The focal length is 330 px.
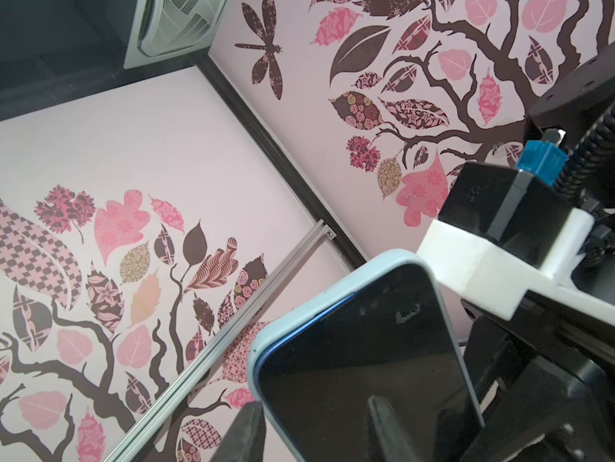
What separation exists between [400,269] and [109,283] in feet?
2.024

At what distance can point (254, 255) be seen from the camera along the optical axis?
31.06 inches

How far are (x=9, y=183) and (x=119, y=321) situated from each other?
27.8 centimetres

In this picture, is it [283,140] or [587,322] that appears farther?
[283,140]

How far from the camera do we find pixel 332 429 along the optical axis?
0.122 meters

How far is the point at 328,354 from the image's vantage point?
0.115m

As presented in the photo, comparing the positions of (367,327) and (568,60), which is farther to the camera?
(568,60)

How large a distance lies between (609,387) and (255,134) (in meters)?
0.870

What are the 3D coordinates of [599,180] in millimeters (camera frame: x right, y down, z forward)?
(145, -23, 162)

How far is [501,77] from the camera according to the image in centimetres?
55.4

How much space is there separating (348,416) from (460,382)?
0.052m

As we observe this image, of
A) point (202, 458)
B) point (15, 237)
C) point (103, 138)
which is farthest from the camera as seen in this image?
point (103, 138)

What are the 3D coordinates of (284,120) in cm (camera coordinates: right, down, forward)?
(-5.8, -26.7, 85.8)

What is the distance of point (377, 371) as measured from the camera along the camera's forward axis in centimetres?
12.3

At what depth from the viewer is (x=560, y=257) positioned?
0.385ft

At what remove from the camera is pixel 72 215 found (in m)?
0.593

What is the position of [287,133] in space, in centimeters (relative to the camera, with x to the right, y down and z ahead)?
(-5.0, -24.0, 87.5)

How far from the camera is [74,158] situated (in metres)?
0.627

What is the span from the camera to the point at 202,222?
73.9cm

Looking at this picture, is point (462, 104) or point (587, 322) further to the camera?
point (462, 104)

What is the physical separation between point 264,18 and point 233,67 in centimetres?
16.1

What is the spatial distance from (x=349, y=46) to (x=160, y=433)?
0.755 metres

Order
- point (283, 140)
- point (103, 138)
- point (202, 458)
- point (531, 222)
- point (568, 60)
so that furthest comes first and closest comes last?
point (283, 140) → point (103, 138) → point (202, 458) → point (568, 60) → point (531, 222)
